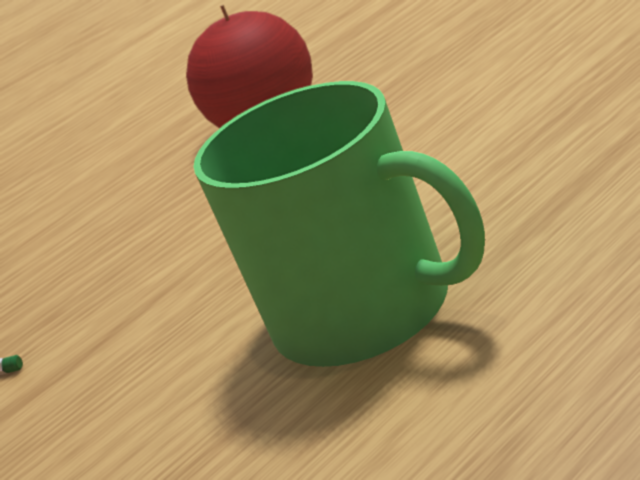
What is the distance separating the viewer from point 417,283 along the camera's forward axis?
1.554 ft

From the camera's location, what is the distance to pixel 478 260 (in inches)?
17.71

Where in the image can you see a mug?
[334,222]

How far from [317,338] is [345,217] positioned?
5.9cm

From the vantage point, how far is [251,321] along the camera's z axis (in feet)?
1.75

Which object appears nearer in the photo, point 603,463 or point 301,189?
point 603,463

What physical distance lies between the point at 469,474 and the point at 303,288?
10.7 cm

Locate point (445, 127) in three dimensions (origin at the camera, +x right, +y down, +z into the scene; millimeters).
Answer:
(71, -64, 635)

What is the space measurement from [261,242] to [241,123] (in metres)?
0.07

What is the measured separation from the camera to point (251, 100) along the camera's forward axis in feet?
2.22

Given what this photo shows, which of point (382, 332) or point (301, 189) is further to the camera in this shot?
point (382, 332)

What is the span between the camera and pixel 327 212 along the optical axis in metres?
0.44

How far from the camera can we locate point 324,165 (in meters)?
0.43

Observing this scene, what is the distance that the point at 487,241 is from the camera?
1.707ft

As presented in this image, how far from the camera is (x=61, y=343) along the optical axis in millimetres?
578

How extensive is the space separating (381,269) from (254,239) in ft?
0.18

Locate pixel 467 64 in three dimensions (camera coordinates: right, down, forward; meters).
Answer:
(0.092, -0.110, 0.698)

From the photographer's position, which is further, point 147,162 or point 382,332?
point 147,162
